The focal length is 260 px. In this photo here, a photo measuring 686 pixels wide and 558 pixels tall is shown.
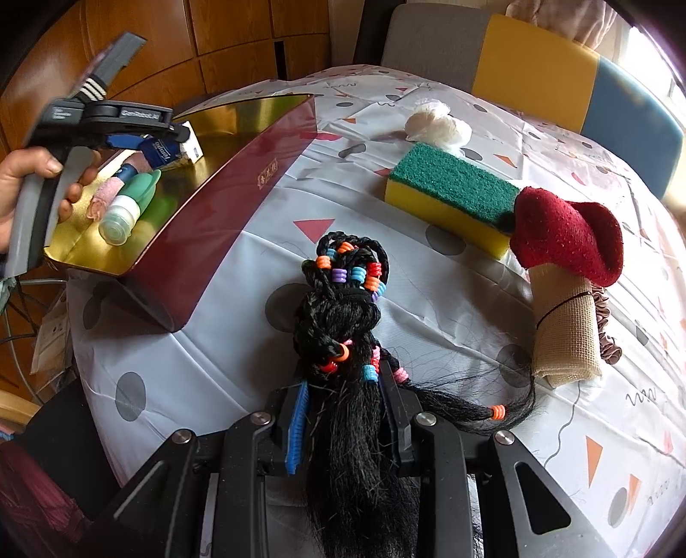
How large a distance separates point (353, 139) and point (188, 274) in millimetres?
238

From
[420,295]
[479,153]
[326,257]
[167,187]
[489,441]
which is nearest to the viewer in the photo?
[489,441]

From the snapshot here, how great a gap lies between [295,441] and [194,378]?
0.263 feet

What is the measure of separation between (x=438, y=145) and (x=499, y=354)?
0.753 ft

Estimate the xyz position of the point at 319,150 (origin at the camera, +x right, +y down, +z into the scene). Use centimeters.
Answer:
(-2.4, -15.9, 24.9)

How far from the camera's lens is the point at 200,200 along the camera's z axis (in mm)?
126

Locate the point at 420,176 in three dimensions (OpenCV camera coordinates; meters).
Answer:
(0.058, -0.089, 0.170)

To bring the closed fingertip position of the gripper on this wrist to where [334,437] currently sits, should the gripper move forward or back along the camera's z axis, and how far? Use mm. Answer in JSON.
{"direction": "back", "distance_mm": 46}

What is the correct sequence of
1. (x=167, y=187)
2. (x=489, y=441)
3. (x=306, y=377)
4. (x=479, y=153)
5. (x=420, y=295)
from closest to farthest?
1. (x=489, y=441)
2. (x=306, y=377)
3. (x=420, y=295)
4. (x=167, y=187)
5. (x=479, y=153)

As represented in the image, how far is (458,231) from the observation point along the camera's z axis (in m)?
0.172

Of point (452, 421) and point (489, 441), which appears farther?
point (452, 421)

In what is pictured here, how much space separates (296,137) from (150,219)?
166mm

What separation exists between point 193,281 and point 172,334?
0.114 feet

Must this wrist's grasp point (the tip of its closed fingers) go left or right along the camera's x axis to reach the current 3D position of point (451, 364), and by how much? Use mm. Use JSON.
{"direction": "right", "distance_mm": 58}

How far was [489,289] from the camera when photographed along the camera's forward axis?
154 mm

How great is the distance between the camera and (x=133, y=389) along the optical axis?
0.381ft

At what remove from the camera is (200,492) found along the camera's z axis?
0.178 feet

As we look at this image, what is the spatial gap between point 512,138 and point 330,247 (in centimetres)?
45.0

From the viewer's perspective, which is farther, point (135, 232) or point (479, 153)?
point (479, 153)

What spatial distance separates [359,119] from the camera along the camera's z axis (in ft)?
0.983

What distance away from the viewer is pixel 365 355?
0.106 metres

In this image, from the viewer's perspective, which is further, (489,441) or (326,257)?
(326,257)

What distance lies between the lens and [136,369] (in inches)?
4.83

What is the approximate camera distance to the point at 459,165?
7.14 inches

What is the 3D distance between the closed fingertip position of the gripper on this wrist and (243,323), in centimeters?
6.1

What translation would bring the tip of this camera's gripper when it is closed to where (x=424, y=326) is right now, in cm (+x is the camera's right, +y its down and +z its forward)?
(4.5, -2.2, 1.1)

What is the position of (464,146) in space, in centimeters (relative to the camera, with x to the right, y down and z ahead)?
(15.5, -19.4, 26.6)
